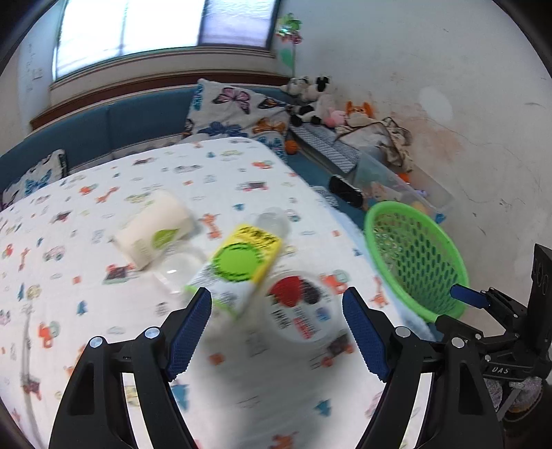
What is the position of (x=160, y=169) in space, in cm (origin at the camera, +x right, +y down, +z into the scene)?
(-22.5, -13.0, 36.0)

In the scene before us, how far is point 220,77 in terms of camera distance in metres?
1.119

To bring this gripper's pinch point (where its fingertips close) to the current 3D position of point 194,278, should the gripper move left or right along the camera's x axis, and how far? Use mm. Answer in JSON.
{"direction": "left", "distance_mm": 70}

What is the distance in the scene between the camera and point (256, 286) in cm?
18.9

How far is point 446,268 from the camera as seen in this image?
1.164 ft

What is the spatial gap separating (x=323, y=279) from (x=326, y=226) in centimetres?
9.5

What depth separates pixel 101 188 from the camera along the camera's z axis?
0.296 meters

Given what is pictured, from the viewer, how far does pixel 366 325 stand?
3.25 inches

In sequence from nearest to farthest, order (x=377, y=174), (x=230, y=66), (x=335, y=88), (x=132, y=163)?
(x=132, y=163), (x=377, y=174), (x=335, y=88), (x=230, y=66)

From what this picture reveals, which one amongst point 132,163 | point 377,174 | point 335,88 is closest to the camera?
point 132,163

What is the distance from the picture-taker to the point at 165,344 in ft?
0.222

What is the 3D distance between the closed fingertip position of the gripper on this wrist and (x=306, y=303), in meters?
0.087

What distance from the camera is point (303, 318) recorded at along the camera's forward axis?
0.629ft

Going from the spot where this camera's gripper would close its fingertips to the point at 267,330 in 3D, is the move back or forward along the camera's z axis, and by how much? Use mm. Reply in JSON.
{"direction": "forward", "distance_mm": 65}

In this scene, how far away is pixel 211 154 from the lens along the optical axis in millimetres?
425

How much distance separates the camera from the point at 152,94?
0.802 m

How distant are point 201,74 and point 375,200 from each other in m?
1.308

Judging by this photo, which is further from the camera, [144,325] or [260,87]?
[260,87]

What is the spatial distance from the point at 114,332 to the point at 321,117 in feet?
4.231

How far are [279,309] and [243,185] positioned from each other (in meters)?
0.235

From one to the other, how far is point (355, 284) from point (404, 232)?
0.279 m

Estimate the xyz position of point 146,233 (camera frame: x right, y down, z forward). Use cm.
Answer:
(-13.4, -0.2, 19.2)

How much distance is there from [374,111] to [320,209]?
986mm

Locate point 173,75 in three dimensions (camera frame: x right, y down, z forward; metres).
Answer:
(-0.654, -1.029, 0.957)

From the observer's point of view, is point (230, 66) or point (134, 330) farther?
point (230, 66)

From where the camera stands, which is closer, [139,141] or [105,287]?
[105,287]

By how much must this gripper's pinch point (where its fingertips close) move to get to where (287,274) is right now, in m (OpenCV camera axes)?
(0.013, 0.007, 0.095)
